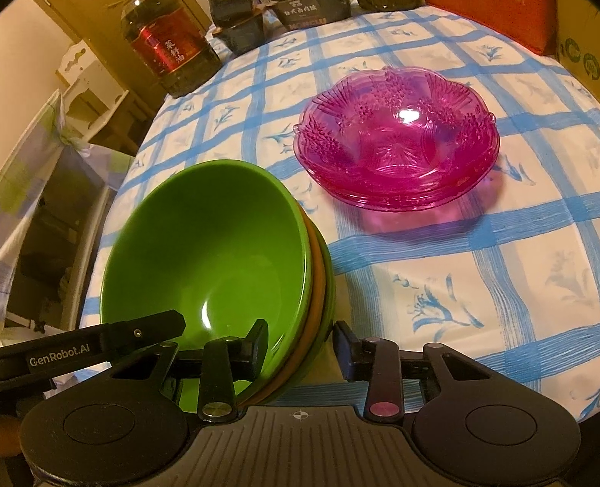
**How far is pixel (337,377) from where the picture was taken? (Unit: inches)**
7.9

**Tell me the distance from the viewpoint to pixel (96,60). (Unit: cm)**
112.0

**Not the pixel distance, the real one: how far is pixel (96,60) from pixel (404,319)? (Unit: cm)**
197.4

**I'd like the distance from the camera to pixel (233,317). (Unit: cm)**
18.1

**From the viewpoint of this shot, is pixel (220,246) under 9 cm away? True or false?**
false

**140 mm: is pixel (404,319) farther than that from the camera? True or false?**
true

